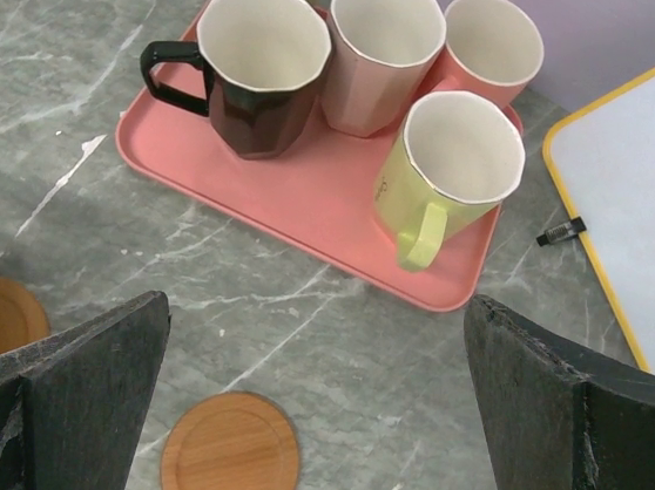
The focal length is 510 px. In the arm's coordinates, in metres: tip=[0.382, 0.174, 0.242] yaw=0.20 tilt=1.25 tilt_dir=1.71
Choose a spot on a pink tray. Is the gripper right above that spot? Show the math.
Pink tray: pixel (296, 196)
Where the gripper would land: (269, 386)
Error right in the picture ≈ 0.015 m
Error up in the picture ≈ 0.148 m
Picture right, in the arm's axes = (cos(yaw), sin(yaw)) = (cos(0.20), sin(0.20)) = (0.980, 0.199)
Picture up, in the arm's axes = (-sin(yaw), cos(yaw)) = (-0.199, 0.980)
Move = error right × picture right + error up × picture up = 0.015 × (0.980, 0.199) + 0.148 × (-0.199, 0.980) = (-0.015, 0.148) m
Goal = tip + move = (0.382, 0.174) + (-0.015, 0.148) = (0.367, 0.322) m
Distance to move = √((-0.015)² + 0.148²) = 0.149 m
Lined up (within 0.02 m)? 0.149 ≥ 0.02, so no
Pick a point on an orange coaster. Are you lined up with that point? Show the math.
Orange coaster: pixel (231, 449)
Where the gripper would land: (269, 386)
Error right in the picture ≈ -0.023 m
Error up in the picture ≈ -0.041 m
Picture right, in the arm's axes = (cos(yaw), sin(yaw)) = (cos(0.20), sin(0.20)) = (0.980, 0.199)
Picture up, in the arm's axes = (-sin(yaw), cos(yaw)) = (-0.199, 0.980)
Move = error right × picture right + error up × picture up = -0.023 × (0.980, 0.199) + (-0.041) × (-0.199, 0.980) = (-0.014, -0.045) m
Goal = tip + move = (0.382, 0.174) + (-0.014, -0.045) = (0.368, 0.129) m
Distance to move = √((-0.014)² + (-0.045)²) = 0.047 m
Lined up (within 0.02 m)? 0.047 ≥ 0.02, so no
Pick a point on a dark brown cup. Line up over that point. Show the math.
Dark brown cup: pixel (262, 49)
Where the gripper would land: (269, 386)
Error right in the picture ≈ -0.020 m
Error up in the picture ≈ 0.203 m
Picture right, in the arm's axes = (cos(yaw), sin(yaw)) = (cos(0.20), sin(0.20)) = (0.980, 0.199)
Picture up, in the arm's axes = (-sin(yaw), cos(yaw)) = (-0.199, 0.980)
Move = error right × picture right + error up × picture up = -0.020 × (0.980, 0.199) + 0.203 × (-0.199, 0.980) = (-0.060, 0.195) m
Goal = tip + move = (0.382, 0.174) + (-0.060, 0.195) = (0.322, 0.369) m
Distance to move = √((-0.060)² + 0.195²) = 0.204 m
Lined up before the move (within 0.02 m)? 0.204 ≥ 0.02, so no
